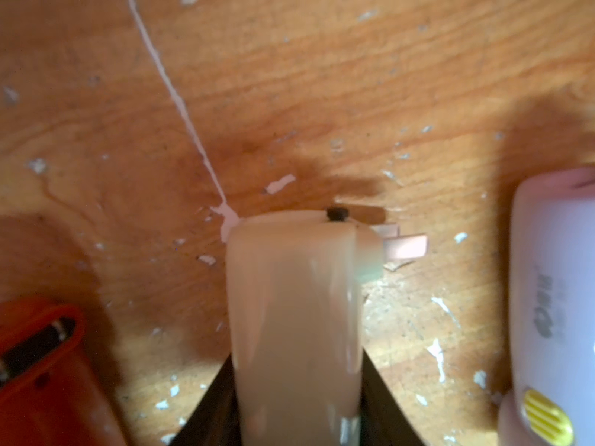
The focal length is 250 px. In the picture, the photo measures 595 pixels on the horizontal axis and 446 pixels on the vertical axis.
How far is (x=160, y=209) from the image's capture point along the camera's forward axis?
0.078m

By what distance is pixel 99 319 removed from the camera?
0.283 ft

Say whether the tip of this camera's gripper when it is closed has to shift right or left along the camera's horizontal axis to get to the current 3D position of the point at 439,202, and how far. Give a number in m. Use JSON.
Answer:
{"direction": "right", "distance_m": 0.049}

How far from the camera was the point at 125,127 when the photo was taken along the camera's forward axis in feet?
0.232

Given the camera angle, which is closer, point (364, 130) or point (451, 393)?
point (364, 130)

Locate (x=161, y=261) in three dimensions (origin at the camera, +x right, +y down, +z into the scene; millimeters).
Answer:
(-45, 12, 83)

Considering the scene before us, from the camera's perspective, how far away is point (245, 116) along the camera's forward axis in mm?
73

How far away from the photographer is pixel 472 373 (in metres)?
0.110

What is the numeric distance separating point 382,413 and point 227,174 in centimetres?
7.4

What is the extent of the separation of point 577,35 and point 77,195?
0.160 meters

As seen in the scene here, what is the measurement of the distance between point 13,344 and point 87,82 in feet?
0.213

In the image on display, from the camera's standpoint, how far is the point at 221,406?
68 mm

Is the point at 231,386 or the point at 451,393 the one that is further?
the point at 451,393

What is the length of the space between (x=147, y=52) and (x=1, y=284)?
0.082 meters

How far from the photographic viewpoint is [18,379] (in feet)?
0.204

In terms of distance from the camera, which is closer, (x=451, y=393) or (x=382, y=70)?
(x=382, y=70)

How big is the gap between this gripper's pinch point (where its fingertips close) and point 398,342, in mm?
41

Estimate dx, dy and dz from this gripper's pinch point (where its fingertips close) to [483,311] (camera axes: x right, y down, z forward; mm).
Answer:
(74, -14, 5)

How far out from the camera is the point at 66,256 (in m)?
0.079

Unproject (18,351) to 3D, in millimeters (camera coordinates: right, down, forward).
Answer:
(-69, 30, 63)

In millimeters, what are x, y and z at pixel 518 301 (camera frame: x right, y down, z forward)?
(76, 25, 86)

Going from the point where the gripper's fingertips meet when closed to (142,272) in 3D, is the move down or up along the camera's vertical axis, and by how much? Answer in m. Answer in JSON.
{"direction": "up", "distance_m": 0.033}

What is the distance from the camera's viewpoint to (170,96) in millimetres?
69

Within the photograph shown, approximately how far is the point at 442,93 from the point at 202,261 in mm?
92
